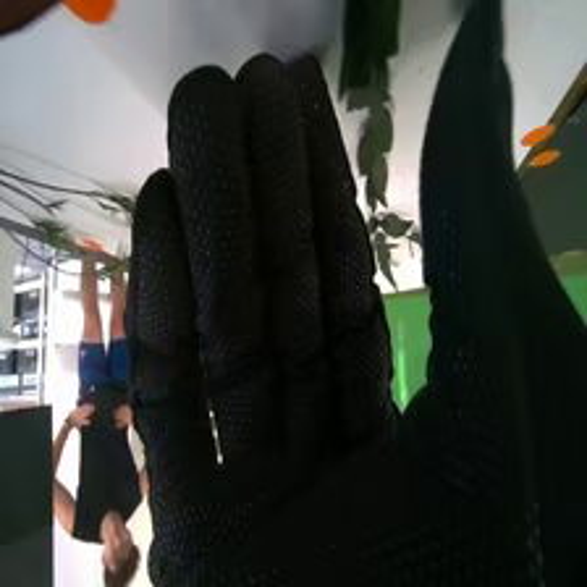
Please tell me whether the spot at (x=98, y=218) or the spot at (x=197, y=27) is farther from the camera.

spot at (x=98, y=218)

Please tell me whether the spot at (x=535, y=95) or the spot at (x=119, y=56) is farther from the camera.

spot at (x=535, y=95)

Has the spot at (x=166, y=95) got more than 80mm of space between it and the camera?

Yes.

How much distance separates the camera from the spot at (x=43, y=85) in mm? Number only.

105

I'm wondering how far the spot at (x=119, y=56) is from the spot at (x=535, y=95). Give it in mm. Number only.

160

